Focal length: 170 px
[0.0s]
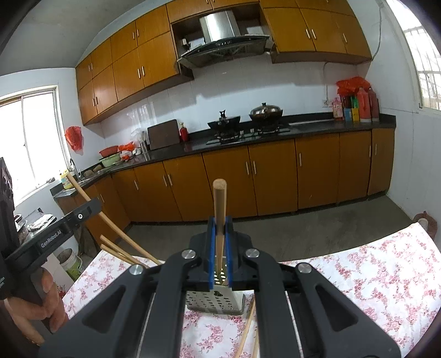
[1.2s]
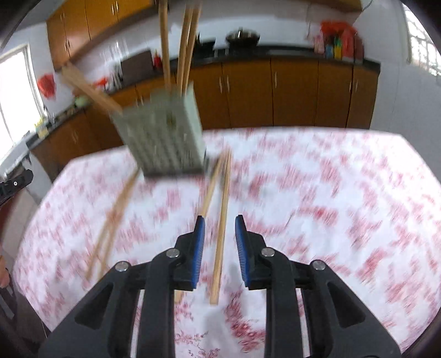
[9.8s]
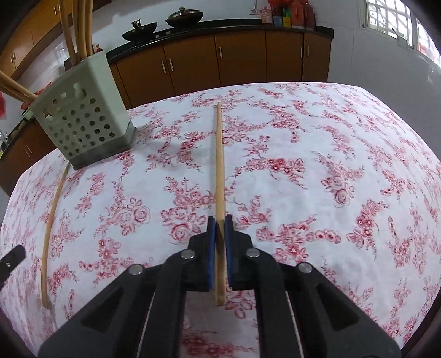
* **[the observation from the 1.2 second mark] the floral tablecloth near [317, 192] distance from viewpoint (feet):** 0.7
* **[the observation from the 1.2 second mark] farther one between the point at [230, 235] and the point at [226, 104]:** point at [226, 104]
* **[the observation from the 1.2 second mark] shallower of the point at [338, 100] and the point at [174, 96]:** point at [174, 96]
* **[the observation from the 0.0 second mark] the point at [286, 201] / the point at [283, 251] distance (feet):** 1.5
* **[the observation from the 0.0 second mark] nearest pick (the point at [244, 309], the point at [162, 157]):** point at [244, 309]
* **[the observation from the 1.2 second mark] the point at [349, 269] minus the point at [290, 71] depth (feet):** -3.0
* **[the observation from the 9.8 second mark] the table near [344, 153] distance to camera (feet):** 0.5
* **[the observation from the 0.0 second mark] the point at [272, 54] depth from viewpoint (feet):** 4.3
